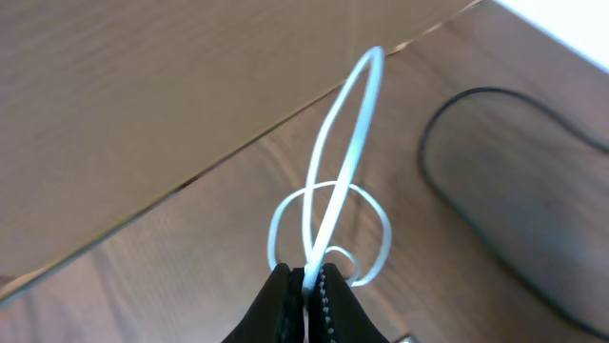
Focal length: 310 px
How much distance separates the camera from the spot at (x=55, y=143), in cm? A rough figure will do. 21 centimeters
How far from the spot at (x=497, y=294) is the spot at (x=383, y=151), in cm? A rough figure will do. 16 centimeters
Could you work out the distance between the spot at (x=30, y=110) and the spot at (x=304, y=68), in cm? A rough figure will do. 21 centimeters
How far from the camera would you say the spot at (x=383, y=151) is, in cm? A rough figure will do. 32 centimeters
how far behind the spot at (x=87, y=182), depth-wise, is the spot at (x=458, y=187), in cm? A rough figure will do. 5 centimeters
